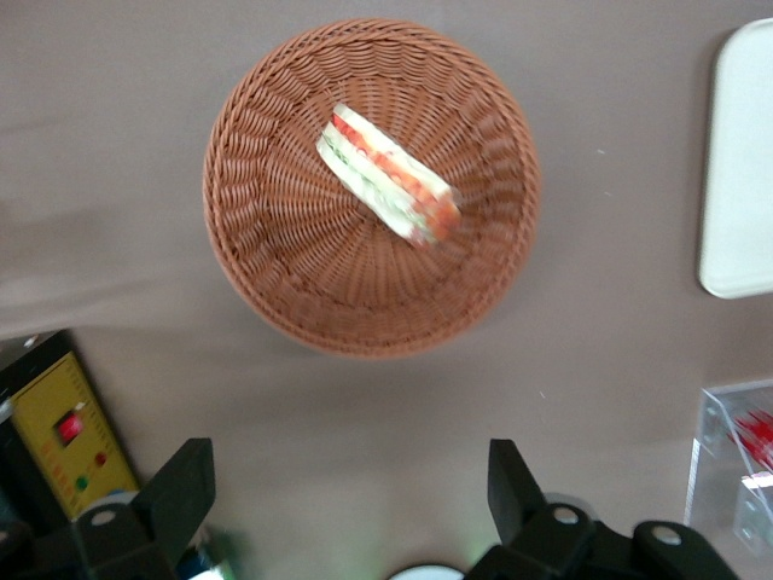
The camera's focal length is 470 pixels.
Prompt: Set down on a tray, which would leave more free space on it, the round reddish-brown wicker basket @ x=260, y=195 or the sandwich?
Response: the sandwich

Prompt: Is it a mistake to try to cover the round reddish-brown wicker basket @ x=260, y=195 with a cloth cut exactly to the outline of the sandwich?
Response: yes

Prompt: Numbering the items starting from the image's left edge, which gets number 1, the sandwich or the red button @ x=67, y=430?
Response: the red button

Prompt: Would the claim 'the sandwich sits to the left of the red button @ x=67, y=430 from the camera's view' be a mistake?
Response: yes

